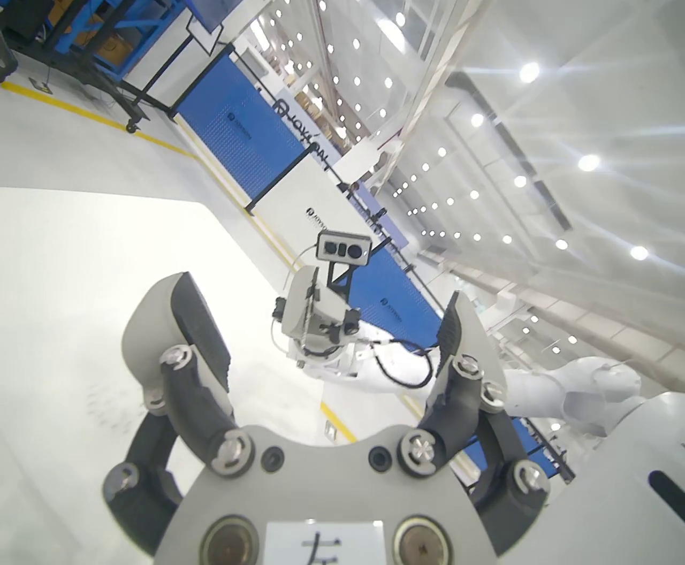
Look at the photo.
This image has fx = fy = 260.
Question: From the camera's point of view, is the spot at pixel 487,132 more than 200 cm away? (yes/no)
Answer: Yes.

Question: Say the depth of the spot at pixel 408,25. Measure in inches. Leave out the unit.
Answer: 157

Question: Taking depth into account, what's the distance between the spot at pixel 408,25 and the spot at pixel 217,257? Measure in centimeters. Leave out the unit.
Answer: 564

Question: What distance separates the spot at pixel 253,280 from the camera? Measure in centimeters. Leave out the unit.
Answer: 70

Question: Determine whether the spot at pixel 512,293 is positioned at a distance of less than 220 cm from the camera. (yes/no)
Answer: No.

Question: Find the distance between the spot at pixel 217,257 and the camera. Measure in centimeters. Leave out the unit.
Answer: 61

